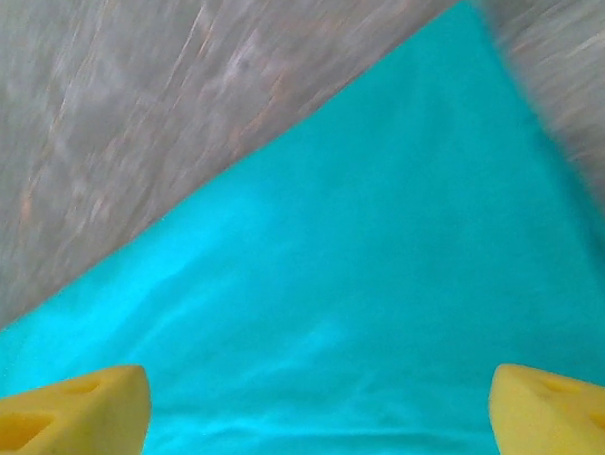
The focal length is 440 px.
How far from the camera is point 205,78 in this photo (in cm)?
20.1

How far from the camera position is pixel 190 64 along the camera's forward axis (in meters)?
0.20

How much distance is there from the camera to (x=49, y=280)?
0.30 metres

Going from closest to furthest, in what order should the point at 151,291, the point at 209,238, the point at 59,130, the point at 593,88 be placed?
the point at 593,88, the point at 209,238, the point at 151,291, the point at 59,130

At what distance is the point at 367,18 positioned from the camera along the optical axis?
156 millimetres

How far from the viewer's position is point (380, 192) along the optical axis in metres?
0.16

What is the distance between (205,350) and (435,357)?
0.383 ft

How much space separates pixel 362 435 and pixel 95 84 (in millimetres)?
227

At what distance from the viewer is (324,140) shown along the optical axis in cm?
17.1

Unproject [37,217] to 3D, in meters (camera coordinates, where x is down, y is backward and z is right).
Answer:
(-0.007, -0.297, -0.177)

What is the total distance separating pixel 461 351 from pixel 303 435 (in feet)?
0.28

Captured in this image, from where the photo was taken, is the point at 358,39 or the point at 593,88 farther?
the point at 358,39

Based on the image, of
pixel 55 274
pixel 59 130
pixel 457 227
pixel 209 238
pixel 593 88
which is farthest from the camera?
pixel 55 274

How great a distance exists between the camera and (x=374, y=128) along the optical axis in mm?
159

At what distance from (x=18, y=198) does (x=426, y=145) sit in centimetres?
28.7

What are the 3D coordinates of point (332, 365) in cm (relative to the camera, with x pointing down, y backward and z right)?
(5.7, -18.2, 1.2)

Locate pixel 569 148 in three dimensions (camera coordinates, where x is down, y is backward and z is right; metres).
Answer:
(-0.024, -0.128, 0.081)

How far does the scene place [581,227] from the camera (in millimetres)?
128

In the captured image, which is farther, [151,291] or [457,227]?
[151,291]

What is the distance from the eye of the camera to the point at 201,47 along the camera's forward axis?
0.20 metres

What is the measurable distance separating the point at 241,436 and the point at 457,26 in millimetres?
200

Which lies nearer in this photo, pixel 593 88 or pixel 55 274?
pixel 593 88

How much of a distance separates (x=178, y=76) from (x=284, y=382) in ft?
0.50
